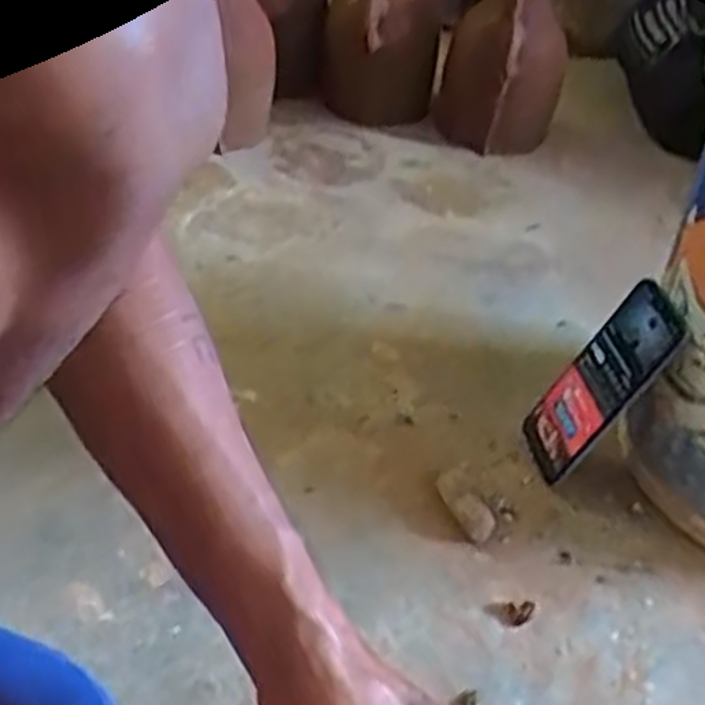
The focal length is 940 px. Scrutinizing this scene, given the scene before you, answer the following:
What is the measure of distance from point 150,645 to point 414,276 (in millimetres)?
502

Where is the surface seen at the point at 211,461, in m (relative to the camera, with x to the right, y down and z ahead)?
(-0.064, 0.050, 0.424)

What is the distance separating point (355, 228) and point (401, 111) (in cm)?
30.4

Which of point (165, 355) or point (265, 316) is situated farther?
point (265, 316)

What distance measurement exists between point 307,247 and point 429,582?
44.7cm

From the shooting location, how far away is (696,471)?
67.3cm

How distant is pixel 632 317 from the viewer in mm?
707

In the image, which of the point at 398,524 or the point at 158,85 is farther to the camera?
the point at 398,524

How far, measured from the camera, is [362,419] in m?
0.778

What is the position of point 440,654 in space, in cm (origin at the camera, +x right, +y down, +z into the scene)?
(5.7, 19.4, 59.8)

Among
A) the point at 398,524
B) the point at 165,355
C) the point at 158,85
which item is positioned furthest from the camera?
the point at 398,524

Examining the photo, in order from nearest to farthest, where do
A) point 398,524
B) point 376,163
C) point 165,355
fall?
1. point 165,355
2. point 398,524
3. point 376,163

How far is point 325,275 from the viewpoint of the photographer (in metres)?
0.944

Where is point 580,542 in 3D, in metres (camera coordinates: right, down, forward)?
(0.167, 0.139, 0.688)

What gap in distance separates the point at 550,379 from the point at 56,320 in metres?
0.534

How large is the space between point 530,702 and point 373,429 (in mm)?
261

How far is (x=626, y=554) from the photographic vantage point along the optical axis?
696 millimetres

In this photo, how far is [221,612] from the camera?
0.432 meters

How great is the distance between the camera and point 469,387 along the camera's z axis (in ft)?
2.620

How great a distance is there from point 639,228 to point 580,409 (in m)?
0.420

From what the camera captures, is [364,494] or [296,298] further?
[296,298]

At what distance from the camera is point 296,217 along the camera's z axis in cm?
101.1

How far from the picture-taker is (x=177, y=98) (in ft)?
0.832
